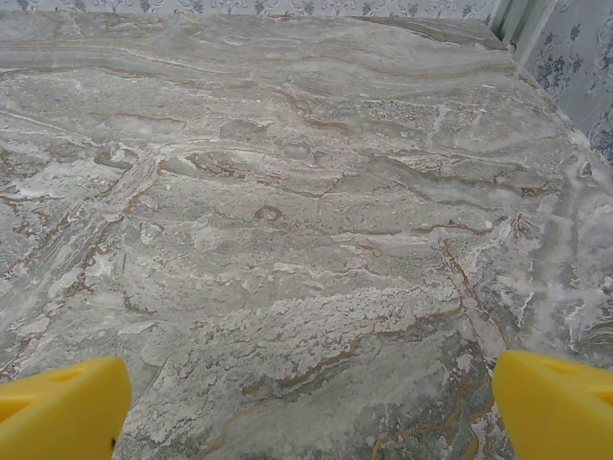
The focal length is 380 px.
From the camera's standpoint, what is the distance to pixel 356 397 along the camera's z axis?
0.15 metres

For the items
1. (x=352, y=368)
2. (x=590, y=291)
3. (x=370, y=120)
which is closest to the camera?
(x=352, y=368)

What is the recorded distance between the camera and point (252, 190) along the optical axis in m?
0.22

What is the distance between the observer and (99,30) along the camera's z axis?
0.33 meters

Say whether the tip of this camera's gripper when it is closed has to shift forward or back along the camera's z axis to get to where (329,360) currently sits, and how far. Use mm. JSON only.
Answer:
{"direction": "forward", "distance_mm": 65}

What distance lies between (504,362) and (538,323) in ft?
0.34

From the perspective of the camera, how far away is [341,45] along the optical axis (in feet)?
1.11

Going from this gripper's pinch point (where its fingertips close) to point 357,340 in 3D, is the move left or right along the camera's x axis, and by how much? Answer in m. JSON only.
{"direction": "right", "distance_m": 0.021}

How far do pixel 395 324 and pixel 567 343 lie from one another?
0.259ft

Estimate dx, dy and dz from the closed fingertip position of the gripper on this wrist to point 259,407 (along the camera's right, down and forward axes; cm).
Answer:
(-2.0, 3.4, 5.2)

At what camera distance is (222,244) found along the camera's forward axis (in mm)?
193

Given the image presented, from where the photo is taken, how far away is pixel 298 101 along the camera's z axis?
0.28 meters

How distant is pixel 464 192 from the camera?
0.746ft

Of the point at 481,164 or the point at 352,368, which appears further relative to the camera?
the point at 481,164

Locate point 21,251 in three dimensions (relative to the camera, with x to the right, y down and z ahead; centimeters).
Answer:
(-14.2, 1.0, 18.4)

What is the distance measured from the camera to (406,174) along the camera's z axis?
0.23 meters

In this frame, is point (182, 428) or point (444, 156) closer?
point (182, 428)

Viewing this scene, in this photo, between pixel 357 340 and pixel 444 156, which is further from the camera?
pixel 444 156

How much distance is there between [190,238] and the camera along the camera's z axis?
195mm

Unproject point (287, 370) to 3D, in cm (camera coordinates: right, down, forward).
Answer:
(-0.8, 5.8, 15.5)

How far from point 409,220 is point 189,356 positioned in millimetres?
133

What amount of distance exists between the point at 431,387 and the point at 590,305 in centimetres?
9.7

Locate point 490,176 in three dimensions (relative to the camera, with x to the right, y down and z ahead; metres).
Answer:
(0.117, -0.034, 0.238)

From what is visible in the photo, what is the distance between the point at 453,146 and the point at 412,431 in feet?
0.61

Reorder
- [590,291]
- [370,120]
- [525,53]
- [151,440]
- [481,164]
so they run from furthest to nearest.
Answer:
1. [525,53]
2. [370,120]
3. [481,164]
4. [590,291]
5. [151,440]

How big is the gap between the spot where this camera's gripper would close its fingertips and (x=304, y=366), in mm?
67

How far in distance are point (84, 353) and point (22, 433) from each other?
10.5cm
